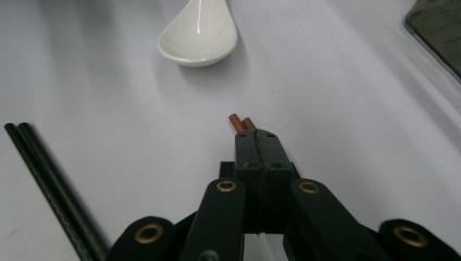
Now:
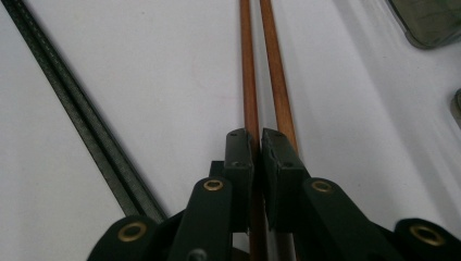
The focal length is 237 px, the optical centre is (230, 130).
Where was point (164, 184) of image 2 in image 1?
out of view
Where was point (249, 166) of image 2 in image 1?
on the gripper
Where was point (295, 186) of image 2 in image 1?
on the gripper
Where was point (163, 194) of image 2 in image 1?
out of view
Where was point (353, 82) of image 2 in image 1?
out of view
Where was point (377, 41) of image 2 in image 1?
out of view
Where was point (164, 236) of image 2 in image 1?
on the gripper
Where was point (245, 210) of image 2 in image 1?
on the gripper
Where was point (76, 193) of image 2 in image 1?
out of view
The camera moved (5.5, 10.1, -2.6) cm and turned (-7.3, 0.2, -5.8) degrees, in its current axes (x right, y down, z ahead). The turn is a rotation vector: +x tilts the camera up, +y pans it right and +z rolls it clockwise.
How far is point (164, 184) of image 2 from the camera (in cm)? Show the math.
In image 1: out of view, so can't triangulate
Estimated depth ≈ 10.8 cm
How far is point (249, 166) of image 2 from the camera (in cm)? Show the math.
In image 1: it moves with the camera, so can't triangulate
Estimated depth ≈ 7.4 cm
